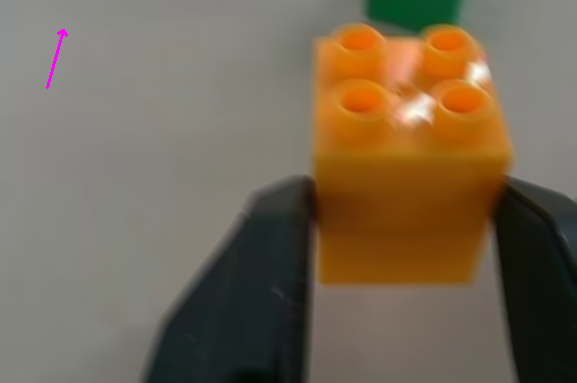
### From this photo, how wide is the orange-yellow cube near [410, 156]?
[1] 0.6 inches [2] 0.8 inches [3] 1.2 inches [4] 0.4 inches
3

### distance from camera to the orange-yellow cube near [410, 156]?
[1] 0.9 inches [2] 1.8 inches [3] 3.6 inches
3

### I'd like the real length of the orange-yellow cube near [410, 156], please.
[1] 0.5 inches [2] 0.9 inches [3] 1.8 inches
3

